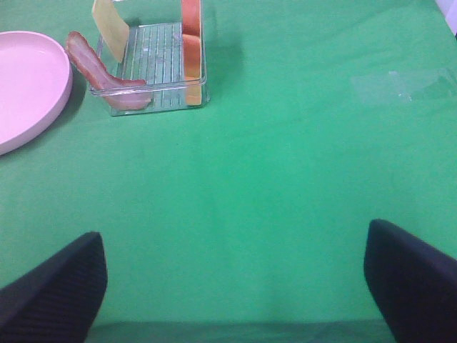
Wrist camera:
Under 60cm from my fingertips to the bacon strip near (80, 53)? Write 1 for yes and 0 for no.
1
